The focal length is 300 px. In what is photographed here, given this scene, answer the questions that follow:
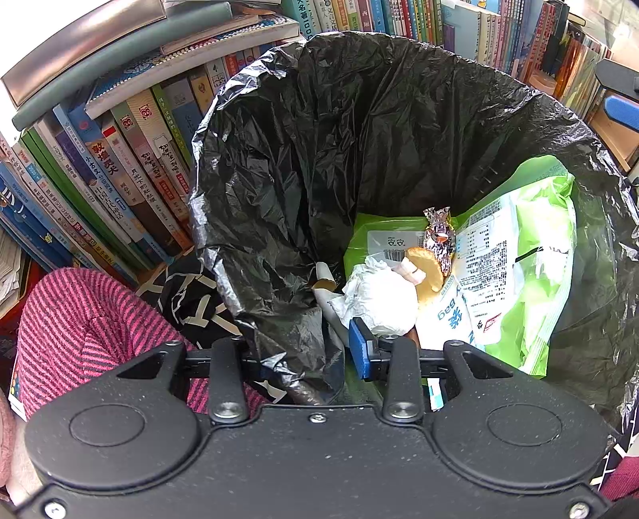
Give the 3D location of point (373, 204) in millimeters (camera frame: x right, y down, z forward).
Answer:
(55, -49, 296)

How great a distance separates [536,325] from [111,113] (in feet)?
1.15

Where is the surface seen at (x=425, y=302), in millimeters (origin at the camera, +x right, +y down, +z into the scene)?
(95, 44, 251)

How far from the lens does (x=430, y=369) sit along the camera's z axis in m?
0.09

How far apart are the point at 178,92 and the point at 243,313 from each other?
0.24 m

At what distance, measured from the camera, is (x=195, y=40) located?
186 millimetres

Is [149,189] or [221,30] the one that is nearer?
[221,30]

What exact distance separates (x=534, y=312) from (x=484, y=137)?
16.2cm

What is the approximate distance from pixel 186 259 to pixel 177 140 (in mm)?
151

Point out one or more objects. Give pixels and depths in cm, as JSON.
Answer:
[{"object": "black bin liner", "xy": [280, 224], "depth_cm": 18.7}]

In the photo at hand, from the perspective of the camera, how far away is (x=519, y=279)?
16.5 centimetres

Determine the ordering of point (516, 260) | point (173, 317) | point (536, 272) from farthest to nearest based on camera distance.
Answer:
point (173, 317) > point (516, 260) > point (536, 272)

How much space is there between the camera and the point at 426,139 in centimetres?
24.6

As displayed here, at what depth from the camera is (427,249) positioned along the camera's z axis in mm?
251

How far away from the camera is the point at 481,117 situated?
8.35 inches

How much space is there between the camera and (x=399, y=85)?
0.710 feet

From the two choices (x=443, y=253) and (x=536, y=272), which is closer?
(x=536, y=272)

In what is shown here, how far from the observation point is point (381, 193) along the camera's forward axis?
0.28 m
